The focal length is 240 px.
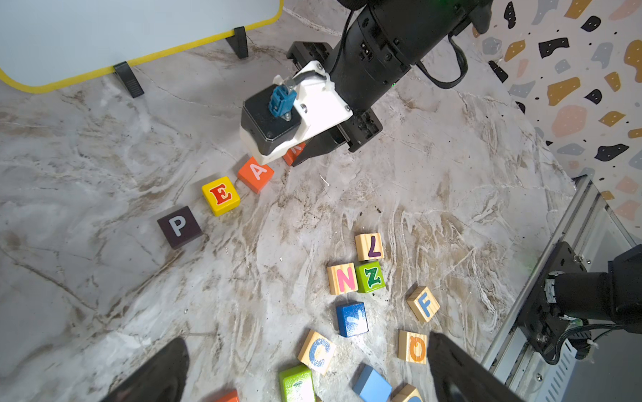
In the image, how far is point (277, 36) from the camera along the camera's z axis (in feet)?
1.17

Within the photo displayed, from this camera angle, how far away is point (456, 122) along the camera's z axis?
0.45 meters

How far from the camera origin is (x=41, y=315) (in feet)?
0.60

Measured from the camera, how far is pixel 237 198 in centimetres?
24.9

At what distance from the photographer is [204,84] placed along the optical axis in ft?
0.96

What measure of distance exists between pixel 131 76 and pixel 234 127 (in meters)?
0.11

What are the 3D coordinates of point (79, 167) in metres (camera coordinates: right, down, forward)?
(-0.232, -0.030, 0.221)

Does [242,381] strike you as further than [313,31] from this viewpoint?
No

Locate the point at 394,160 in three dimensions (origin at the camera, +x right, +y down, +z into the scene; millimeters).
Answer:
(109, -55, 368)

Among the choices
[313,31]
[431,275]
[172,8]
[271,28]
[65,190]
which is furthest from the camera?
[313,31]

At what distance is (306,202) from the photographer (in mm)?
297

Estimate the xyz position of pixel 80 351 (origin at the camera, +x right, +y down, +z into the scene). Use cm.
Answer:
(-19.9, 11.7, 18.4)

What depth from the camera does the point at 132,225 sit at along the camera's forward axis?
0.22 meters

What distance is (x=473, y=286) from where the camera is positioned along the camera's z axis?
35.5 centimetres

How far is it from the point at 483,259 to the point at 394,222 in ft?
0.54

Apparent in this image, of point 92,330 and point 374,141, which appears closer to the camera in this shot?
point 92,330

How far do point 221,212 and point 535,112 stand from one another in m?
0.70

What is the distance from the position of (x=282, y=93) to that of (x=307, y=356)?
0.22 m

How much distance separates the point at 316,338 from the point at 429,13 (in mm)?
270

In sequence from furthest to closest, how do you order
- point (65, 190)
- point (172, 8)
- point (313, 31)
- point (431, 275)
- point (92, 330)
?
point (313, 31)
point (431, 275)
point (172, 8)
point (65, 190)
point (92, 330)

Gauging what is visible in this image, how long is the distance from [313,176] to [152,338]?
0.748ft

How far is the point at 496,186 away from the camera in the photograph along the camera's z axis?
0.44 metres
